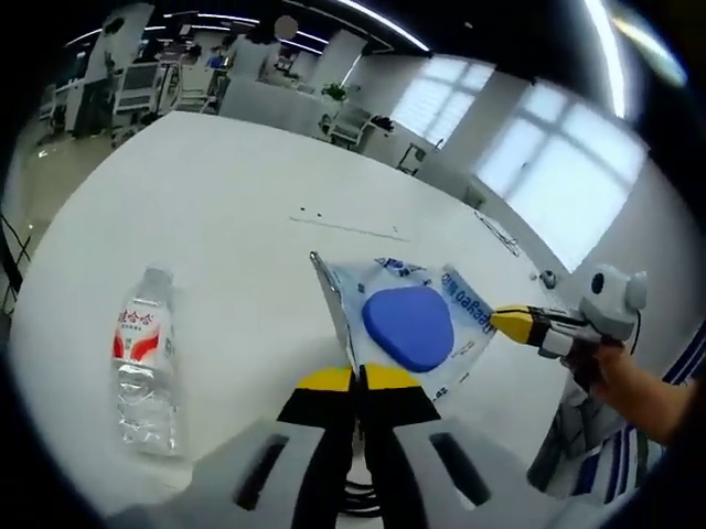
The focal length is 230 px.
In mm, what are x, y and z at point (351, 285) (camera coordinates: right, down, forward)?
(-5, 16, 160)

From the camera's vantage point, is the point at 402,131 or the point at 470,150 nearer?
the point at 470,150

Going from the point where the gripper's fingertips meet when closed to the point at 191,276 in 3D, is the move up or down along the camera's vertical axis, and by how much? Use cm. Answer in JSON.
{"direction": "up", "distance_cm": 3.5}

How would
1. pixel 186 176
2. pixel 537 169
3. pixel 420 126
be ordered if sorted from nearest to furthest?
pixel 186 176, pixel 537 169, pixel 420 126

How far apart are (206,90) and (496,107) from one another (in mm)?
3415

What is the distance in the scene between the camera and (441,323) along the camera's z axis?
191 millimetres

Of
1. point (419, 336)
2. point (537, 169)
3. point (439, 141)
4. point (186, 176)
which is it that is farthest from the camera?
point (439, 141)

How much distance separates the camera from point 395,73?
3.790 meters

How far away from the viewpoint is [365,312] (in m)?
0.150

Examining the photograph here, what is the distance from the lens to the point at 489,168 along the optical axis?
233.6 centimetres

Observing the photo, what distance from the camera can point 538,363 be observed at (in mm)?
445

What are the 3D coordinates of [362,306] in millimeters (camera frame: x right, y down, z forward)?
(2, 30, 155)

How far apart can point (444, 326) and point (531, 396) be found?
1.327 ft

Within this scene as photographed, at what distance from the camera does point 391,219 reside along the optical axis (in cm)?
58.0

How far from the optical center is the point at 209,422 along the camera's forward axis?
12.7 cm

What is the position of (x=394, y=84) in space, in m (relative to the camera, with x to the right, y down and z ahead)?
(0.737, -3.748, 3.797)

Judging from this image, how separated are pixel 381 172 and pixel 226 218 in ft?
2.399

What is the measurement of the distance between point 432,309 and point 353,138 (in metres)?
3.306

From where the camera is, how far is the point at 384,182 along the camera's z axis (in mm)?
808

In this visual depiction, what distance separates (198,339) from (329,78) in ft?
19.101

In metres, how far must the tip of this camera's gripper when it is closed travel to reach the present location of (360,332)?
0.018

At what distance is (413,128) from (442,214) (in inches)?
129.04

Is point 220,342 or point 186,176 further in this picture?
point 186,176

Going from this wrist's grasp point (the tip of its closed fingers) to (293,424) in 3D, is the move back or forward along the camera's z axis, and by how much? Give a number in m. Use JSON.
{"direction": "back", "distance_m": 0.065}

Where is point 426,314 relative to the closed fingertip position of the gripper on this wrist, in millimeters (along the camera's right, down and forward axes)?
(58, -7, 60)

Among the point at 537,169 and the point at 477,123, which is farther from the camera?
the point at 477,123

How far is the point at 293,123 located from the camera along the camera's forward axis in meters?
0.874
